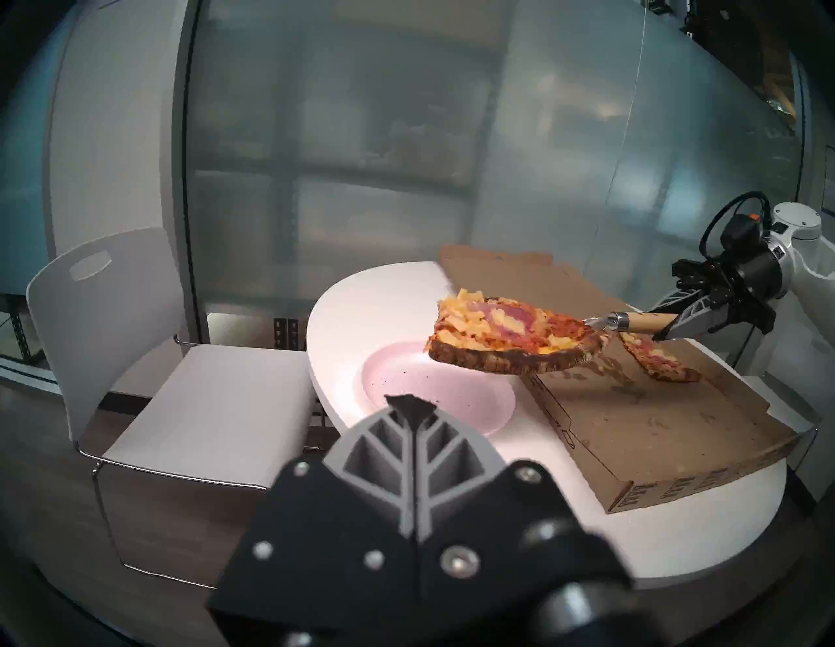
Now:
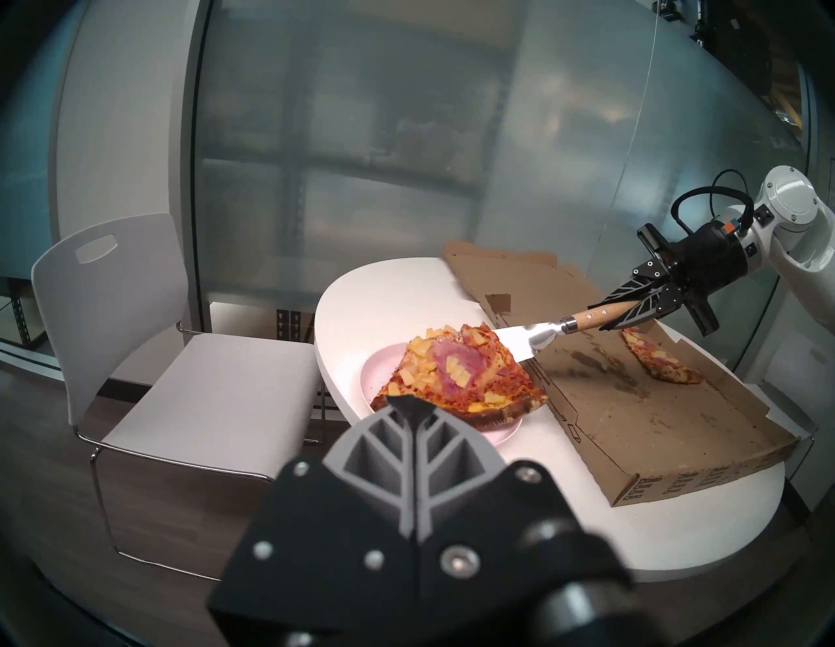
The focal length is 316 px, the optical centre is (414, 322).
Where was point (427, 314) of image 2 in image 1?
[421, 320]
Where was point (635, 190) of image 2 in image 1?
[629, 187]
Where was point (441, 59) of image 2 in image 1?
[430, 62]
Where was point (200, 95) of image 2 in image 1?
[190, 106]
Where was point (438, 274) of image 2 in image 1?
[433, 277]
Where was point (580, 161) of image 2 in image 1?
[573, 159]
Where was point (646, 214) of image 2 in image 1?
[641, 210]
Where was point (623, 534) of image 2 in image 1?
[621, 538]
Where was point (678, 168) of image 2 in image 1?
[672, 163]
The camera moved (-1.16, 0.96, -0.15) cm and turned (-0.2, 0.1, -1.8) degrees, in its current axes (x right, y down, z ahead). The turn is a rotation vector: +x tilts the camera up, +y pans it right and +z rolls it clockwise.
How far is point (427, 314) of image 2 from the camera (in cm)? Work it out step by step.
Match in image 1: (421, 320)
Lens distortion: small
With the camera's turn undone = (421, 320) rotated by (0.2, -0.1, 1.8) degrees = (421, 319)
Parallax in x = 421 - 427 = -6 px, too small to triangulate
Depth: about 56.8 cm
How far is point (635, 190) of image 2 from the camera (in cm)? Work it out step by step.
Match in image 1: (629, 187)
Lens distortion: too large to triangulate
Depth: about 100.6 cm
